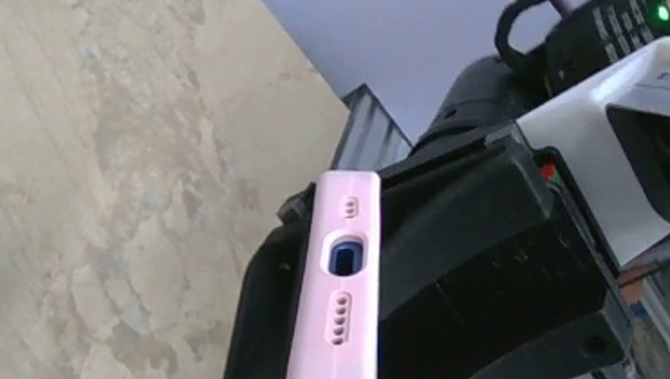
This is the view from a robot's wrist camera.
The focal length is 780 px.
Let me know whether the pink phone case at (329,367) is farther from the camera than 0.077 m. Yes
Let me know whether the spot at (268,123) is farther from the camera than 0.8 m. No
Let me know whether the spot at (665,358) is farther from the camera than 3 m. No
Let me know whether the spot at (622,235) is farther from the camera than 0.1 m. Yes
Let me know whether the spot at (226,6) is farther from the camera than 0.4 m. Yes
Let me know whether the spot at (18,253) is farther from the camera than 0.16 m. Yes
